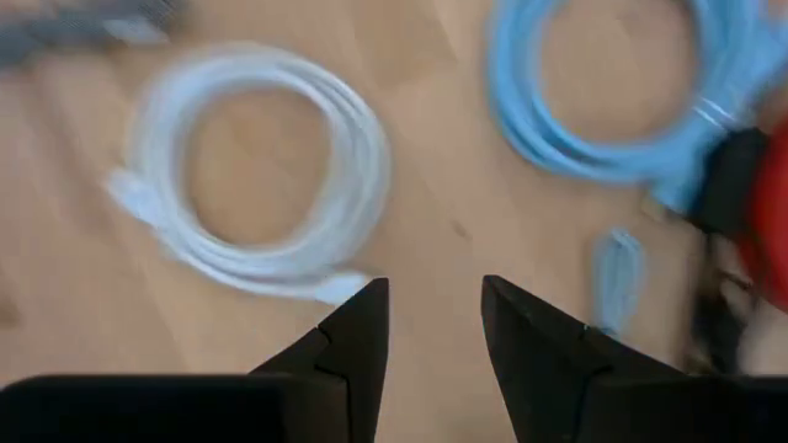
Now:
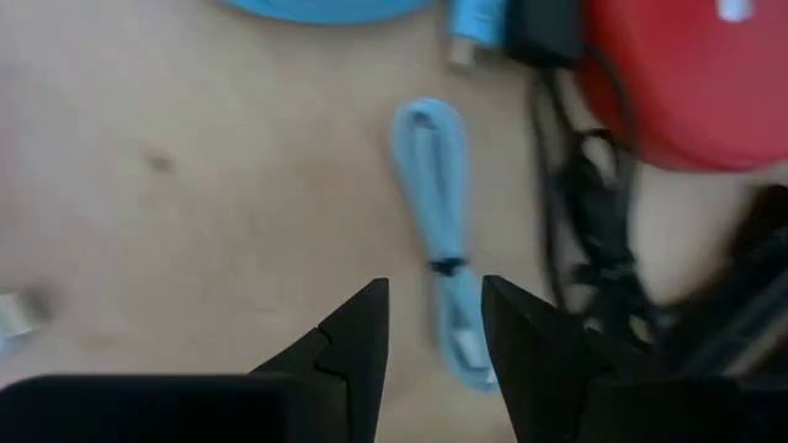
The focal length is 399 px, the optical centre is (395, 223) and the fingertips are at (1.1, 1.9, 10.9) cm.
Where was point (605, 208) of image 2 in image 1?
[730, 332]
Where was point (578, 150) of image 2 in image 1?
[718, 286]
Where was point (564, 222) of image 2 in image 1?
[694, 329]
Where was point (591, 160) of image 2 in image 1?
[724, 294]
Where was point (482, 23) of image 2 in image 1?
[675, 198]
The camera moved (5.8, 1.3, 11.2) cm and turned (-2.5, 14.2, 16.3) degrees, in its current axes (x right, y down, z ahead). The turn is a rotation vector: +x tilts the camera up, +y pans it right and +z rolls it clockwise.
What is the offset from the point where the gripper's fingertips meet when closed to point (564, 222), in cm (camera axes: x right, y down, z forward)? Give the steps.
In image 1: (694, 329)
Lens distortion: small, but there's too little parallax to triangulate reliably
Depth by eye ≈ 17.3 cm
Right of the camera = (x − centre x) × depth / focal length = (564 − 395) × 17.3 / 399 = 7.3 cm
Down from the camera = (y − centre y) × depth / focal length = (222 − 223) × 17.3 / 399 = 0.0 cm
Offset = (right, down, depth) − fingertips = (7.3, 0.0, 17.3) − (1.1, 1.9, 10.9) = (6.2, -1.9, 6.4) cm
Between the fingers? no
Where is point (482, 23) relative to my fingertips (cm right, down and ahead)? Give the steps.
In image 1: (675, 198)
Lens distortion: small
Without the rotation = (675, 198) rotated by (2.5, -14.2, -16.3) degrees = (532, 129)
Parallax in y = 129 − 23 = 106 px
Pixels from centre = 129 − 223 = -94 px
Depth = (focal length × move down − pixels from centre × move ahead) / parallax = (399 × 1.3 − (-94) × 11.2) / 106 = (518.7 − (-1052.8)) / 106 = 1571.5 / 106 = 14.8 cm
Right of the camera = (x − centre x) × depth / focal length = (482 − 395) × 14.8 / 399 = 3.2 cm
Down from the camera = (y − centre y) × depth / focal length = (23 − 223) × 14.8 / 399 = -7.4 cm
Offset = (right, down, depth) − fingertips = (3.2, -7.4, 14.8) − (1.1, 1.9, 10.9) = (2.1, -9.3, 3.9) cm
Between the fingers? no
